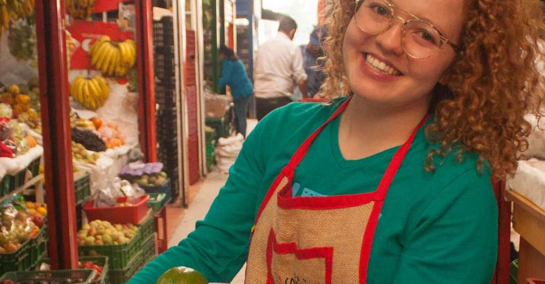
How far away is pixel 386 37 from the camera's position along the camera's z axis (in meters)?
1.41

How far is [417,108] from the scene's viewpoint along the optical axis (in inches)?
61.6

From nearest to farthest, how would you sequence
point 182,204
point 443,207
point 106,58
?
point 443,207 < point 106,58 < point 182,204

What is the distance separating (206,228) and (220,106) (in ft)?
30.6

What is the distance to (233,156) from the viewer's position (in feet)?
34.2

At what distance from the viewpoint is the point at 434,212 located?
137 cm

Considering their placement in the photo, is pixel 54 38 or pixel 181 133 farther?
pixel 181 133

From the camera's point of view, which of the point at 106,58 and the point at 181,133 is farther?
the point at 181,133

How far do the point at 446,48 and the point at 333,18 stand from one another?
39 cm

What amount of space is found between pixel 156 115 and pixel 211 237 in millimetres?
6072

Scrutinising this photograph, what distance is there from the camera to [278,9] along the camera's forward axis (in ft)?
95.3

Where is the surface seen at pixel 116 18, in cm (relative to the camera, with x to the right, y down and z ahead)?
(-171, -134, 801)

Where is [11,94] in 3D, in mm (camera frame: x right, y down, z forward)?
(-2069, -371, 5776)

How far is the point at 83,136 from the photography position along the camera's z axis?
18.6 ft

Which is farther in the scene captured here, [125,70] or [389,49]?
[125,70]

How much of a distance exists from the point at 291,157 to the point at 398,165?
0.27 metres

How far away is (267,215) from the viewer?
160 centimetres

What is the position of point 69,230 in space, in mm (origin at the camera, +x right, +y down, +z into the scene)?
(-1149, 501, 4121)

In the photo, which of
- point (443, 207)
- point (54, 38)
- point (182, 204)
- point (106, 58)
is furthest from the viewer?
point (182, 204)

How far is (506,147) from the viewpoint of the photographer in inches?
60.0

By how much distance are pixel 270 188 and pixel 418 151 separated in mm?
338

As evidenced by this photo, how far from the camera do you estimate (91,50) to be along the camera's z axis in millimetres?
6540

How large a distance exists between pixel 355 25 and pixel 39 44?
2.75 metres
